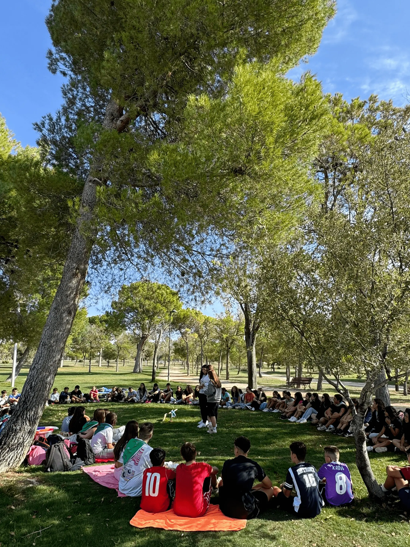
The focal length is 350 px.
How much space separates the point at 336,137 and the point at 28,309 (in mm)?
14525

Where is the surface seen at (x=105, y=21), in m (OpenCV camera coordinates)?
(-2.06, -5.25, 8.39)

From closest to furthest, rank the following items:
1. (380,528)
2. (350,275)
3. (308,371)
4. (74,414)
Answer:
1. (380,528)
2. (350,275)
3. (308,371)
4. (74,414)

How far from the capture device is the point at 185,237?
741 centimetres

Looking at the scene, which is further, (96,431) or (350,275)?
(96,431)

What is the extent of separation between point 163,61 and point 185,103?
87 cm

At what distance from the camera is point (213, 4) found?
7.36 m

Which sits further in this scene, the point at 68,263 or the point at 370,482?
the point at 68,263

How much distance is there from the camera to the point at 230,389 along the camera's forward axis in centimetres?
2336

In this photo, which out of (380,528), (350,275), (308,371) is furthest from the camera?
(308,371)

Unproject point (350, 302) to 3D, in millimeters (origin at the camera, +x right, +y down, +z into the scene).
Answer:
(2768, 574, 6469)

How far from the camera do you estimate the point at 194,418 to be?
43.0 feet

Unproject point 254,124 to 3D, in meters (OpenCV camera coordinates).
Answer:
(0.95, -2.70, 6.83)

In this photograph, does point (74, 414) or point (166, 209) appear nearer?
point (166, 209)

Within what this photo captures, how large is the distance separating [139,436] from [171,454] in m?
1.66

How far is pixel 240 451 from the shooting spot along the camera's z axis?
5.73 meters

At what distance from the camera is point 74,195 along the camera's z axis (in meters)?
9.14

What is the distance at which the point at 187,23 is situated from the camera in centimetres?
756

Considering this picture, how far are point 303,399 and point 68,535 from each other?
35.2 feet

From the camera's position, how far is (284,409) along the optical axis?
546 inches

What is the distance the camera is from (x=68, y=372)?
49.8m

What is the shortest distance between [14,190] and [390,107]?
46.5 ft

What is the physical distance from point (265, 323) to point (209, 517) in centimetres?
478
